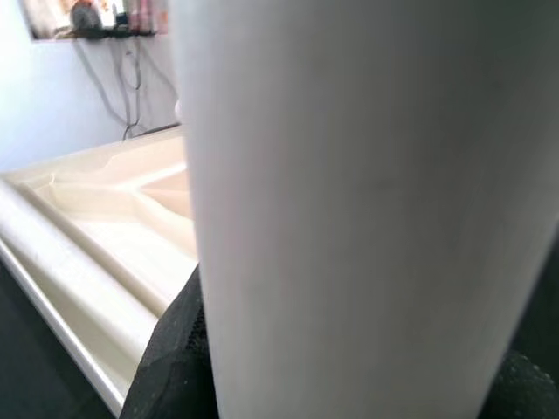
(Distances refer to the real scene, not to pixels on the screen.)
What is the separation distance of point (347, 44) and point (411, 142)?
1.3 centimetres

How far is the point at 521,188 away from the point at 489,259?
0.035ft

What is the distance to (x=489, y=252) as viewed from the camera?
0.163 ft

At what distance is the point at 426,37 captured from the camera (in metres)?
0.037

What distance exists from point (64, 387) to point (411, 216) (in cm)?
23.5

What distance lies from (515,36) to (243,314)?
5.1cm

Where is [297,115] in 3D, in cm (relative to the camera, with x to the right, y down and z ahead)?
(0.2, -1.1, 4.2)

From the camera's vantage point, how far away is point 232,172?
0.161 feet

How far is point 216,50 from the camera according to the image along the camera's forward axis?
0.043 m

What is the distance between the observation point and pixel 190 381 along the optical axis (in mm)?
61

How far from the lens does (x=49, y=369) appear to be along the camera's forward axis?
0.213 m

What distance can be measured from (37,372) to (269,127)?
0.247 meters

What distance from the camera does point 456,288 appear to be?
5.0 cm

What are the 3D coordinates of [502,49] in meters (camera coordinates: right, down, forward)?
(0.024, -0.017, 0.039)

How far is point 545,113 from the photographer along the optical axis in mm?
43

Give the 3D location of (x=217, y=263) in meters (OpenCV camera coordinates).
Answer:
(-0.010, 0.009, 0.058)

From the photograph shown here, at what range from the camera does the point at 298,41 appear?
0.039 m
